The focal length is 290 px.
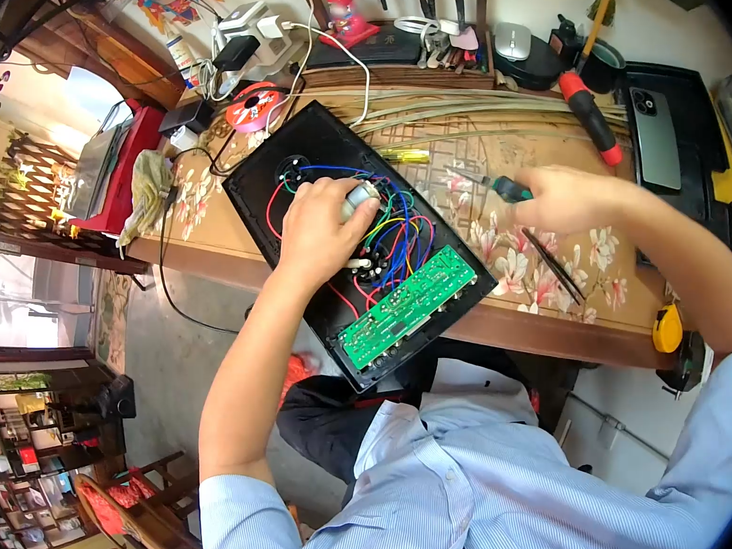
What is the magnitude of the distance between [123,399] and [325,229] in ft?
6.881

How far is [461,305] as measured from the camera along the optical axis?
0.307 meters

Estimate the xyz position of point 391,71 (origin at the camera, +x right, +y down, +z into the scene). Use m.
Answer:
(0.042, -0.309, 0.365)

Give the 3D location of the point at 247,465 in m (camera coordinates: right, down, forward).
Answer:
(-0.117, 0.192, 0.229)

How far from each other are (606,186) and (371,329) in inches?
10.45

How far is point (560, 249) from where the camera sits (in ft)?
1.009

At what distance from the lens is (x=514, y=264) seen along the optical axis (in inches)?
12.62

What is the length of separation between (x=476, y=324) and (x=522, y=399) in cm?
21.8

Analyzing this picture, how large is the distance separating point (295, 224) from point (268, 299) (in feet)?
0.262

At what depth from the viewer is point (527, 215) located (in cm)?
23.2

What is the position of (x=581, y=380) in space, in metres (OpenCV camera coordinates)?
(0.705, 0.342, 0.712)

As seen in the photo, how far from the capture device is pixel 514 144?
33.4cm

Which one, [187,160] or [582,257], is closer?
[582,257]

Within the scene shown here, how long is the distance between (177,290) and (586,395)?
1.865m

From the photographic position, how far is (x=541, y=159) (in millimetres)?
328

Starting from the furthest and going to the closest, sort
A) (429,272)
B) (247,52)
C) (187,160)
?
1. (187,160)
2. (247,52)
3. (429,272)

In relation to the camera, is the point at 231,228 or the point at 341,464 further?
the point at 341,464

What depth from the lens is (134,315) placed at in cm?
144.8

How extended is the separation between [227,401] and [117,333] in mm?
2076

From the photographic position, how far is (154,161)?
0.437 meters

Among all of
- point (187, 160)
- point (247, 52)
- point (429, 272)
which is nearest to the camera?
point (429, 272)

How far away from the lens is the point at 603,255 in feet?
0.955
